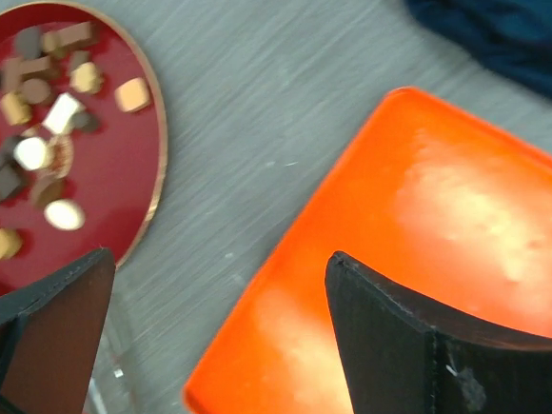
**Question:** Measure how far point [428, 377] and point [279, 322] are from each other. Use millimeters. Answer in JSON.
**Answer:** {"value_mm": 279}

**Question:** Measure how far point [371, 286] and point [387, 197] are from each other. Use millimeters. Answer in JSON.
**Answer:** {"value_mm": 239}

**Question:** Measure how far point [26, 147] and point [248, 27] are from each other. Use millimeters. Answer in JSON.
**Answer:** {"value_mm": 243}

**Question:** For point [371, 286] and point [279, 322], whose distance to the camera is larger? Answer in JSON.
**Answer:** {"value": "point [279, 322]"}

